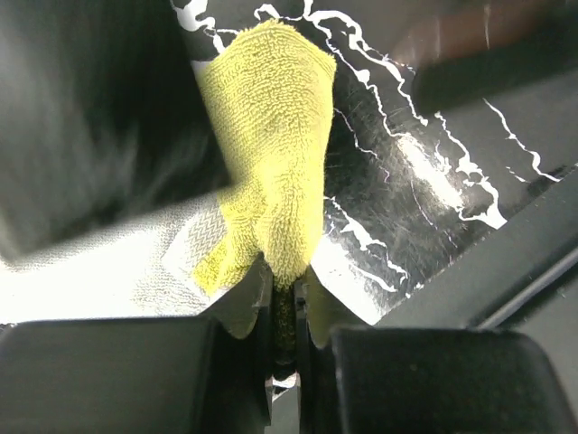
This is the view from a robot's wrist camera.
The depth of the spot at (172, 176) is 17 cm.
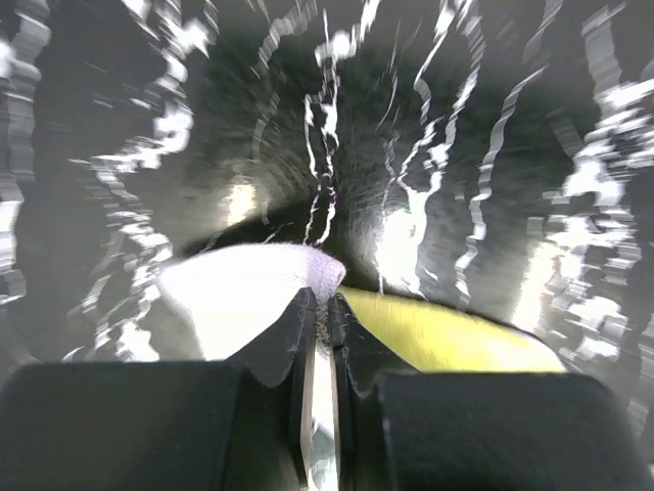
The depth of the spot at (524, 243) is 25 cm.
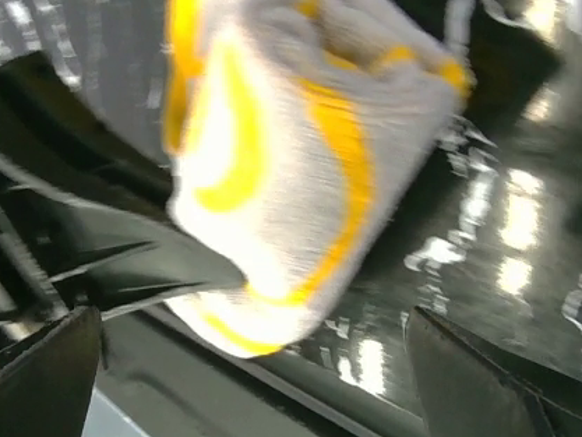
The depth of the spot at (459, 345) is 11 cm.
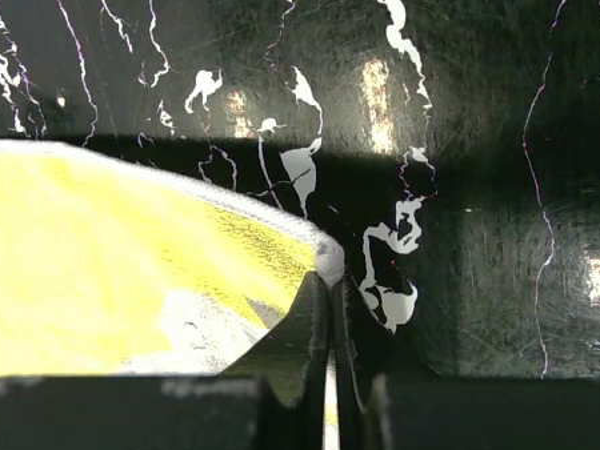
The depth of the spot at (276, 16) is 17 cm.
